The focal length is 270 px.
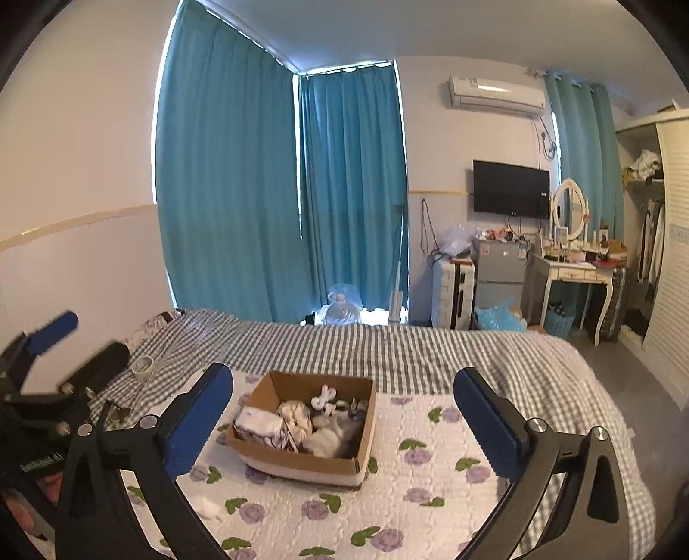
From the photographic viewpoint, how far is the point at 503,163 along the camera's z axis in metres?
1.701

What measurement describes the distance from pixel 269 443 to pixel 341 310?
149.2cm

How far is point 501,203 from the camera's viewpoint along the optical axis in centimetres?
182.3

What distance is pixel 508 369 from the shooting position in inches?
21.03

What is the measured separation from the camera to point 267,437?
13.83 inches

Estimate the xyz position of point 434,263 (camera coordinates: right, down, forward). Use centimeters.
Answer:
(73.0, -20.7, 205.1)

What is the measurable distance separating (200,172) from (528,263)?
2430mm

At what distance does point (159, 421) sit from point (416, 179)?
230.5 cm

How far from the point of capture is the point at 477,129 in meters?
1.729

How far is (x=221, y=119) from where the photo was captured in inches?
46.48

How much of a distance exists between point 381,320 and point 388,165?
1.377 m

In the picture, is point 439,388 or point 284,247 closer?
point 439,388

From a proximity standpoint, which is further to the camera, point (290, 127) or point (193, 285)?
point (290, 127)

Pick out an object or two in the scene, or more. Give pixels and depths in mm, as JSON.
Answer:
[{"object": "bed", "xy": [430, 474], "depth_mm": 359}]

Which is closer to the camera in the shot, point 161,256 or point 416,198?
point 161,256

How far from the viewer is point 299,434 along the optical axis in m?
0.426

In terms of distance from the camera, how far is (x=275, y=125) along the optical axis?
174.9 centimetres

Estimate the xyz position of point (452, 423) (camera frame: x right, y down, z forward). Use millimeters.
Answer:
(219, 269, 454)
